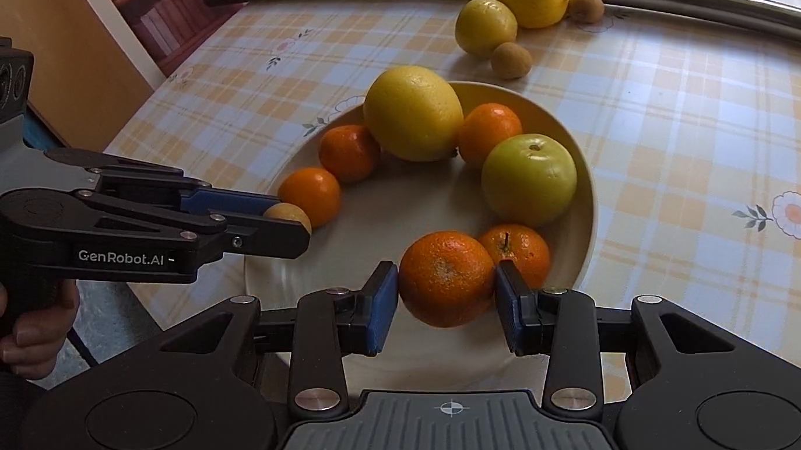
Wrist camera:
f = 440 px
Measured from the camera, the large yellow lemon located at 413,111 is 0.240 m away.
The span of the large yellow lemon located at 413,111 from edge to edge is 0.059 m.
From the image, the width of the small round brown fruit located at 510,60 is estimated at 0.028 m.
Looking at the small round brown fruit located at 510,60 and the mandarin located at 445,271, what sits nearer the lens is the mandarin.
